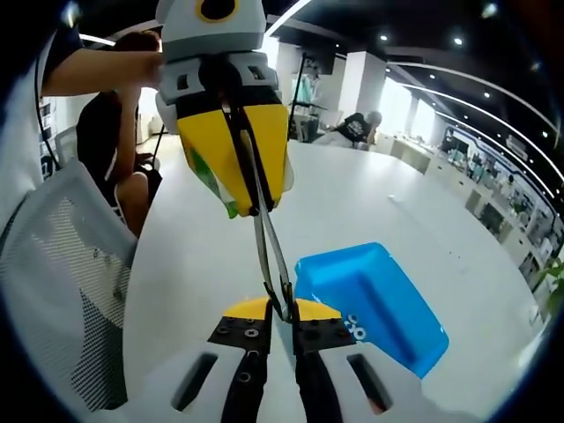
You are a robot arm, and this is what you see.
Estimate the depth separation of the point at (147, 271) relative to the point at (254, 115). (Unit: centimeters)
=> 10.5
Estimate the depth separation of the point at (220, 287) relative to the point at (195, 67). (Unit: centimeters)
=> 11.1
Estimate the depth separation of the point at (300, 113) relative to the point at (193, 274). (Unit: centimeters)
=> 183.3
Measure the point at (220, 287) to the point at (147, 271), straight line. (Unit: centimeters)
=> 10.2
Could you estimate how far the point at (180, 193) is from the camera (centimeters)?
=> 33.1
Can you estimate how far the point at (180, 193) is from the point at (254, 115) (centimeters)?
=> 31.8
